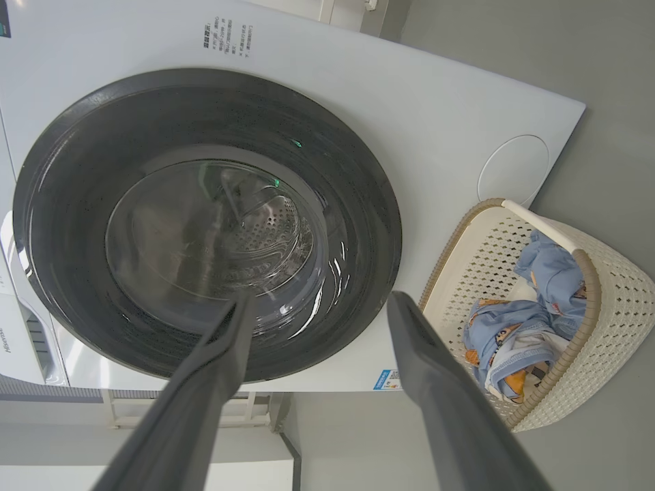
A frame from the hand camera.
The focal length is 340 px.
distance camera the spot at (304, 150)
36.7 cm
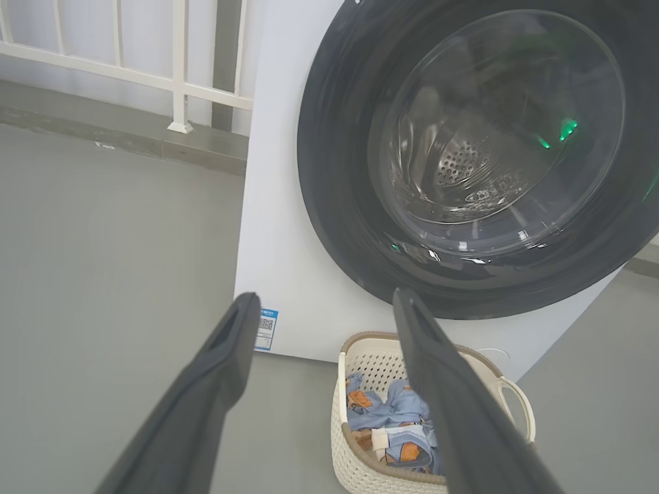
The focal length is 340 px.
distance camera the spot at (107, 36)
107.4 cm
